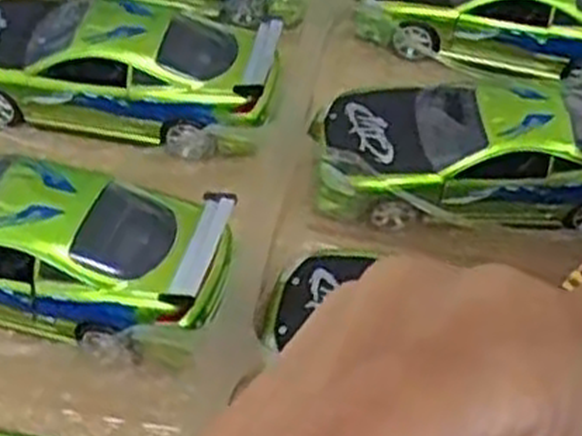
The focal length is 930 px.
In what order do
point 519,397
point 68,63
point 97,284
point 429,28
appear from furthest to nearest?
point 429,28, point 68,63, point 97,284, point 519,397

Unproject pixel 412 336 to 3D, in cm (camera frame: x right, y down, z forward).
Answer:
(1.7, 1.7, 13.3)

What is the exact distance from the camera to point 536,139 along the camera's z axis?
325 mm

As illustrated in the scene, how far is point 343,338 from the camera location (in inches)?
6.08

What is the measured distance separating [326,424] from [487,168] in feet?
0.711

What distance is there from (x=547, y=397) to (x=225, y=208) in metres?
0.177

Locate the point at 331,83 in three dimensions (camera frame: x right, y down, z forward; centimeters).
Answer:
(1.7, -5.6, 38.1)

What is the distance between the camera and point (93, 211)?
0.296 metres

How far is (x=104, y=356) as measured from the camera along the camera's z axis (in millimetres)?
303

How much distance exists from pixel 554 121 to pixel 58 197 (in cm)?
17.4

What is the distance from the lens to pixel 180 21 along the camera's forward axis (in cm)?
35.8

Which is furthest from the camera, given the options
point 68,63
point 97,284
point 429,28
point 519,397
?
point 429,28

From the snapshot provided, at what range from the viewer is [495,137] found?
324 millimetres

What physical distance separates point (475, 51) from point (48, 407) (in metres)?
0.226

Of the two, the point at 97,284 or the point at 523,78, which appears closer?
the point at 97,284

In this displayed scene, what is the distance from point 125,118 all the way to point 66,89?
24mm

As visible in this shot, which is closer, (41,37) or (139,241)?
(139,241)

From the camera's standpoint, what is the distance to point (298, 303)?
289mm

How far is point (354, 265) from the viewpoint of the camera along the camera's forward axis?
297mm

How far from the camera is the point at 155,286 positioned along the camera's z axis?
0.281 m

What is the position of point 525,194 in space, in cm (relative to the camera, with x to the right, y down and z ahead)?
(8.4, -0.8, 33.0)

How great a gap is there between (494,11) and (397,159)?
0.313ft

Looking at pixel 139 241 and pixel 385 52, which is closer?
pixel 139 241
